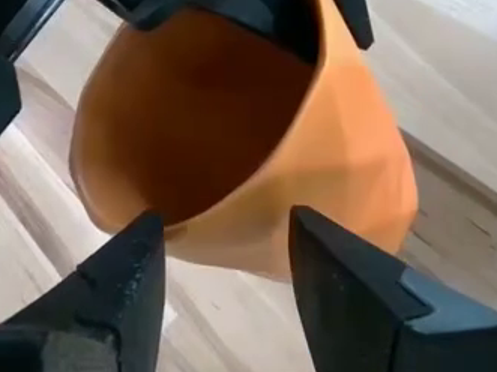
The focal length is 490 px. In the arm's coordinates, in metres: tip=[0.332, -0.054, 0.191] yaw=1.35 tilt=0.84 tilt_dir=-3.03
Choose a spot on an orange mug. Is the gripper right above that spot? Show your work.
Orange mug: at (227, 134)
Where the gripper would land: (231, 227)
Gap right in the picture ≈ -0.014 m
Gap up in the picture ≈ 0.050 m
Picture right, in the arm's axes = (cos(yaw), sin(yaw)) = (cos(1.35), sin(1.35)) = (0.219, 0.976)
Picture up, in the arm's axes = (-sin(yaw), cos(yaw)) = (-0.976, 0.219)
Move = gap right * picture right + gap up * picture up = -0.014 * (0.219, 0.976) + 0.050 * (-0.976, 0.219) = (-0.052, -0.003) m
New position = tip + move = (0.332, -0.054) + (-0.052, -0.003) = (0.280, -0.057) m
Distance to move = sqrt((-0.052)^2 + (-0.003)^2) = 0.052 m
Lined up (within 0.02 m)? 0.052 >= 0.02, so no
